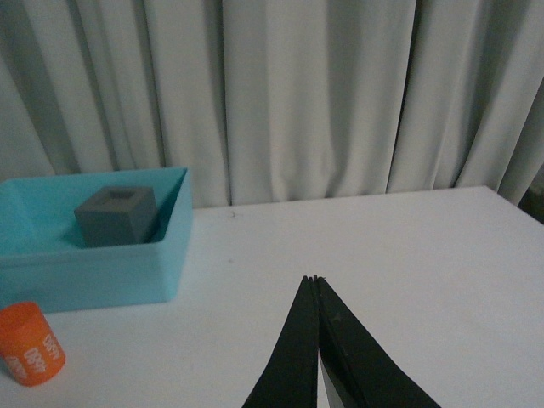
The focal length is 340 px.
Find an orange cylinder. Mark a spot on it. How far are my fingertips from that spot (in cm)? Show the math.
Where the fingertips would meet: pixel (299, 284), depth ≈ 10.0 cm
Orange cylinder: pixel (31, 343), depth ≈ 34.2 cm
Ahead = object depth − fingertip depth = 34.2 − 10.0 = 24.2 cm
Right of the fingertips ≈ -25.4 cm
Down from the fingertips ≈ 11.6 cm
Total distance = √(ahead² + right² + down²) = √(24.2² + (-25.4)² + 11.6²) = 37.0 cm
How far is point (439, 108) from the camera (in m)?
0.611
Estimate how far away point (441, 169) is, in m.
0.720
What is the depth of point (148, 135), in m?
0.589
